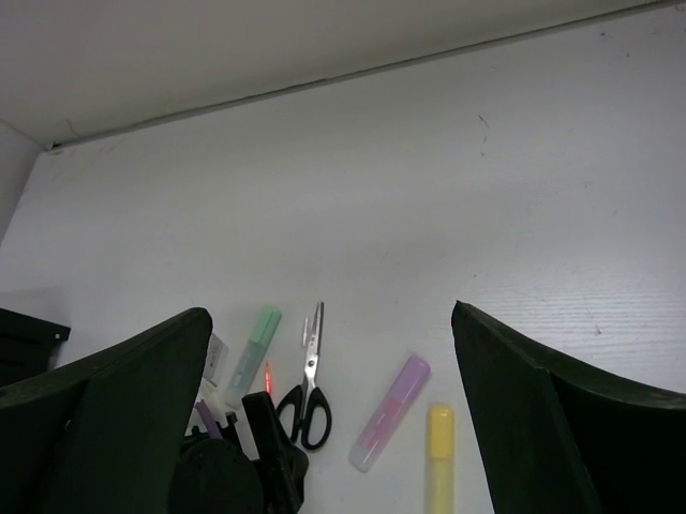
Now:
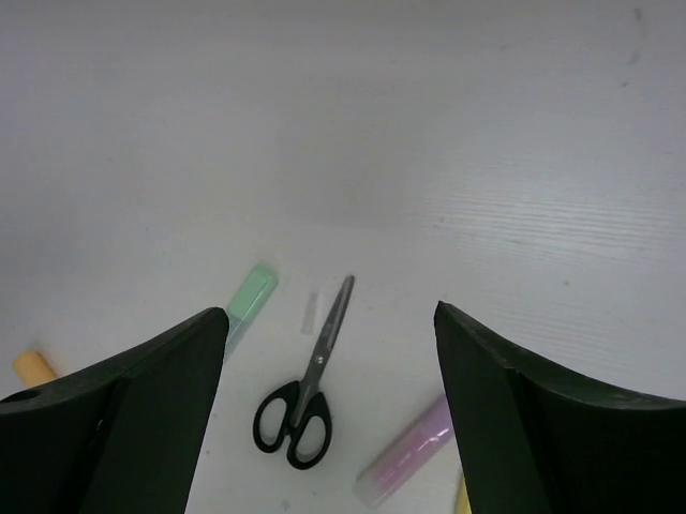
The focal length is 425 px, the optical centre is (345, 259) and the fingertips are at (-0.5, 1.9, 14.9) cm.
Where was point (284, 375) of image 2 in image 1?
[291, 382]
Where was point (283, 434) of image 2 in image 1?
[296, 428]
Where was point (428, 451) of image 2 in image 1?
[401, 412]
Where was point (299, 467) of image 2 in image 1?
[311, 449]
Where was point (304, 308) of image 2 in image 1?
[301, 330]
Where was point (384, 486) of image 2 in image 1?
[368, 445]
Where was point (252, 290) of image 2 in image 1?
[263, 322]
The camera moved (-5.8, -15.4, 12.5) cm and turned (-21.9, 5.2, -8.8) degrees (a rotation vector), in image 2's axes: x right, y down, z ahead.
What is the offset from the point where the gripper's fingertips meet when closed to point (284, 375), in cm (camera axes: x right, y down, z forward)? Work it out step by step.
Match in image 1: (291, 382)
Lens distortion: small
Without the rotation = (291, 382) rotated by (21.9, -5.2, 8.8) degrees = (248, 205)
Parallax in y = 205 - 375 = -170 px
Pixels from centre = 205 - 259 = -54 px
Depth = (focal length * move down - pixels from centre * move ahead) / parallax = (425 * (-15.4) - (-54) * 12.5) / (-170) = (-6545 - (-675)) / (-170) = -5870 / (-170) = 34.5 cm
Right of the camera = (x - centre x) * depth / focal length = (284 - 345) * 34.5 / 425 = -5.0 cm
Down from the camera = (y - centre y) * depth / focal length = (375 - 259) * 34.5 / 425 = 9.4 cm
From the fingertips = (right, down, depth) - fingertips = (-5.0, 9.4, 34.5) - (-0.5, 1.9, 14.9) = (-4.5, 7.5, 19.6) cm
Is that point where the fingertips would close? no
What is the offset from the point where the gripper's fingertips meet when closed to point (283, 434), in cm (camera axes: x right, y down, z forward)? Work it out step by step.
Match in image 1: (296, 428)
Lens distortion: small
Without the rotation = (296, 428) rotated by (21.9, -5.2, 8.8) degrees = (249, 247)
Parallax in y = 247 - 434 = -187 px
Pixels from centre = 247 - 259 = -12 px
Depth = (focal length * move down - pixels from centre * move ahead) / parallax = (425 * (-15.4) - (-12) * 12.5) / (-187) = (-6545 - (-150)) / (-187) = -6395 / (-187) = 34.2 cm
Right of the camera = (x - centre x) * depth / focal length = (283 - 345) * 34.2 / 425 = -5.0 cm
Down from the camera = (y - centre y) * depth / focal length = (434 - 259) * 34.2 / 425 = 14.1 cm
From the fingertips = (right, down, depth) - fingertips = (-5.0, 14.1, 34.2) - (-0.5, 1.9, 14.9) = (-4.5, 12.2, 19.3) cm
Is that point where the fingertips would close? no
